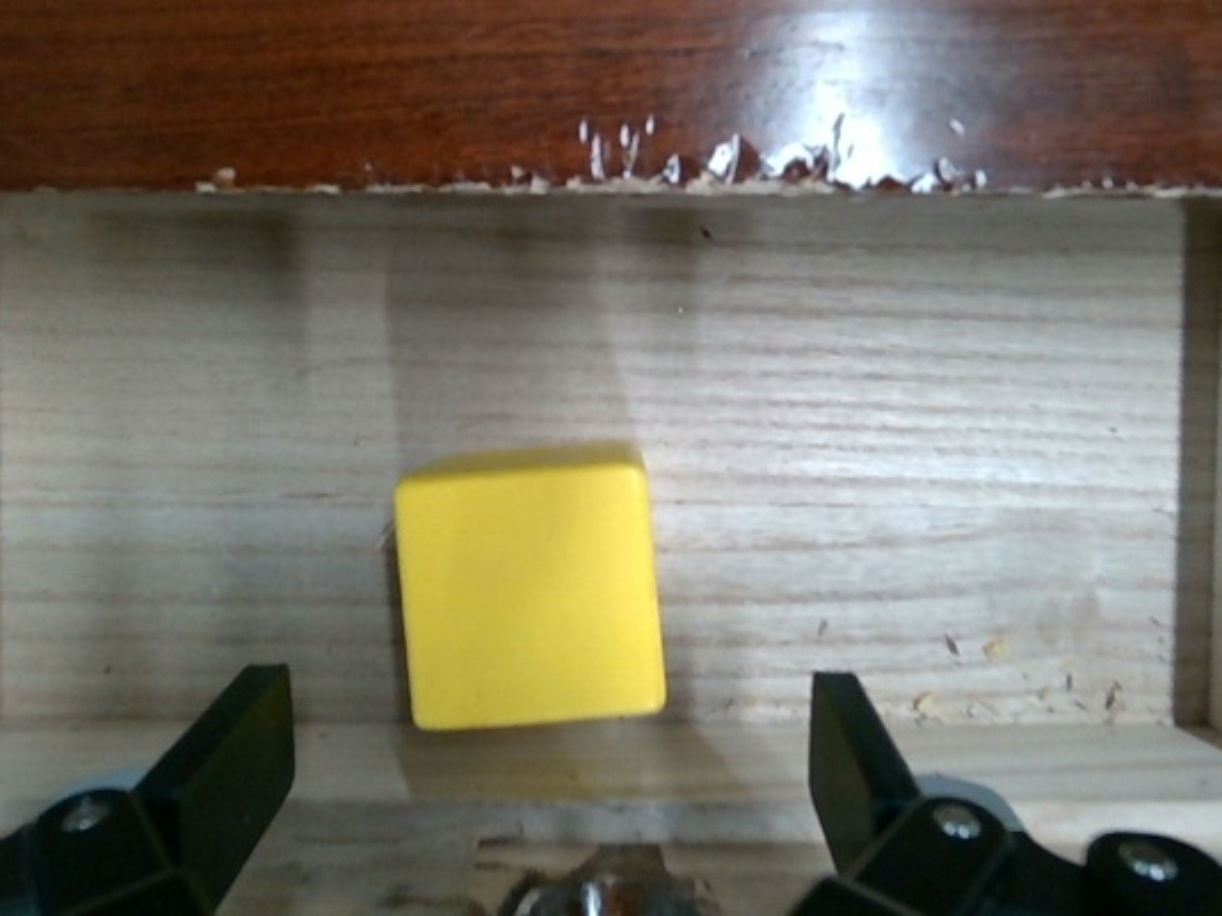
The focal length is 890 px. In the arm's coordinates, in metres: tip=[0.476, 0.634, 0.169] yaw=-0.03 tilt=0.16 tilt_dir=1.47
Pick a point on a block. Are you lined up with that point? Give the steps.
Block: at (533, 595)
Spot straight below the gripper: (561, 684)
Error right in the picture ≈ -0.006 m
Error up in the picture ≈ 0.017 m
Picture right, in the arm's axes = (cos(yaw), sin(yaw)) = (cos(-0.03), sin(-0.03)) = (1.000, -0.030)
Picture up, in the arm's axes = (-sin(yaw), cos(yaw)) = (0.030, 1.000)
Move = error right · picture right + error up · picture up = -0.006 · (1.000, -0.030) + 0.017 · (0.030, 1.000) = (-0.005, 0.017) m
Goal = tip + move = (0.476, 0.634) + (-0.005, 0.017) = (0.471, 0.651) m
Length of the move = √((-0.005)² + 0.017²) = 0.018 m
Lined up (within 0.02 m)? 0.018 < 0.02, so yes
